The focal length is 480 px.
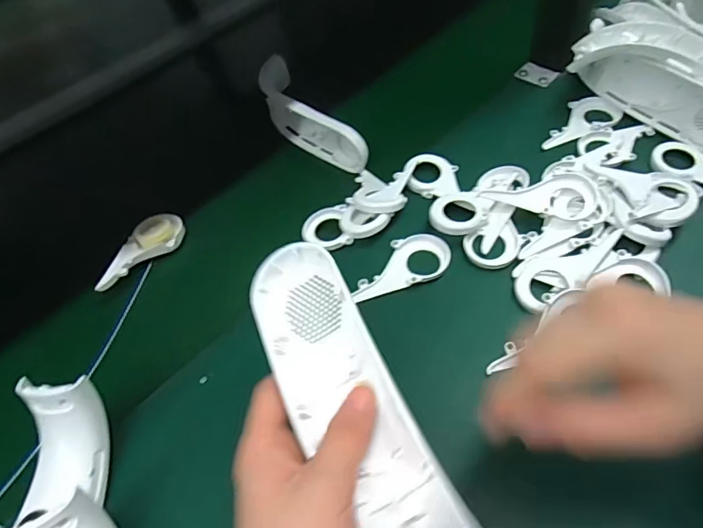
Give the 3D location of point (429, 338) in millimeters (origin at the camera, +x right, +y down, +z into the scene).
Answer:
(62, 58, 373)

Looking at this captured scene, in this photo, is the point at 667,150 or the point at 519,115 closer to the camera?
the point at 667,150

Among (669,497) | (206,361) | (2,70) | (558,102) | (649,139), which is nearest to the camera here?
(669,497)

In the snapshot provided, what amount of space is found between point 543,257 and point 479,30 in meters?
0.34

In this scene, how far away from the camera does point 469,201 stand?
40.8cm

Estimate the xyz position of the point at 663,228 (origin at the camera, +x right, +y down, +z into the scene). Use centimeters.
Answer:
(24.8, -2.8, 36.3)

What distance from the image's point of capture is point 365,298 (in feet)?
1.25

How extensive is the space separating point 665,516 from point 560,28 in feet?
1.52

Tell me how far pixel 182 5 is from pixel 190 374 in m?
1.02

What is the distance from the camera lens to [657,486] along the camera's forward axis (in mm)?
266

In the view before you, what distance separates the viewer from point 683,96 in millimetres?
425

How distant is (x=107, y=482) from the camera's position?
0.33m

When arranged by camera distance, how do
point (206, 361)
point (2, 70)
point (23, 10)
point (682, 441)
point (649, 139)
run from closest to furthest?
1. point (682, 441)
2. point (206, 361)
3. point (649, 139)
4. point (23, 10)
5. point (2, 70)

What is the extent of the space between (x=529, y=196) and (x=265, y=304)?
247 mm

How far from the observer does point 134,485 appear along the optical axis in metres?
0.34

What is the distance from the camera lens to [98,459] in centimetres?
32.9

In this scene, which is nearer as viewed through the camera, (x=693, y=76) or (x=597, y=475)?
(x=597, y=475)

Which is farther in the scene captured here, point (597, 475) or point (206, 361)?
point (206, 361)

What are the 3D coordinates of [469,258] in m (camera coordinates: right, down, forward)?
(0.097, -0.004, 0.389)

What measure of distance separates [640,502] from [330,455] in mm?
192

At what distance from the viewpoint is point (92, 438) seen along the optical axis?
328mm

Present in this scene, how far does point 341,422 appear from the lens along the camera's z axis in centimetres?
23.0

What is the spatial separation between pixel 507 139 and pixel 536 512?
33.3cm
